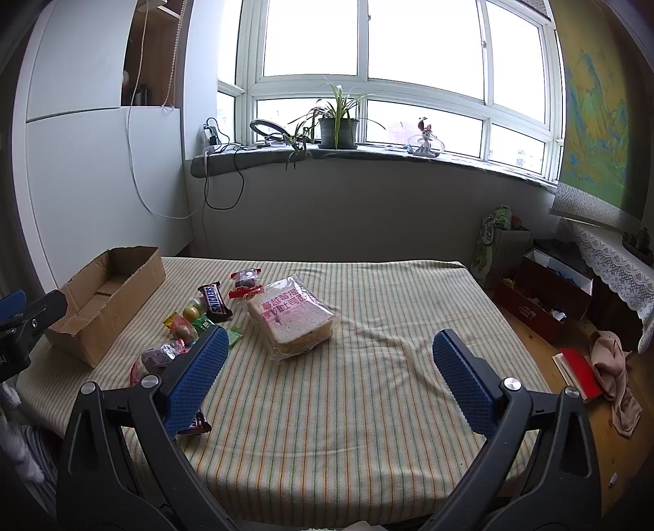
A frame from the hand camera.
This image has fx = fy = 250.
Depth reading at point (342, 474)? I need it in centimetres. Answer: 15.5 cm.
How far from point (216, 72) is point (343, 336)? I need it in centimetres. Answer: 117.4 cm.
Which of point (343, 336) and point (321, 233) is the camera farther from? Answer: Point (321, 233).
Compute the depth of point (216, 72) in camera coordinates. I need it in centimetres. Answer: 81.4 cm.
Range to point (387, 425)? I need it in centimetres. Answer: 19.8 cm.
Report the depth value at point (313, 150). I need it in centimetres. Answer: 73.8 cm.
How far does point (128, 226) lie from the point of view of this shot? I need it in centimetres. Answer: 52.0 cm.
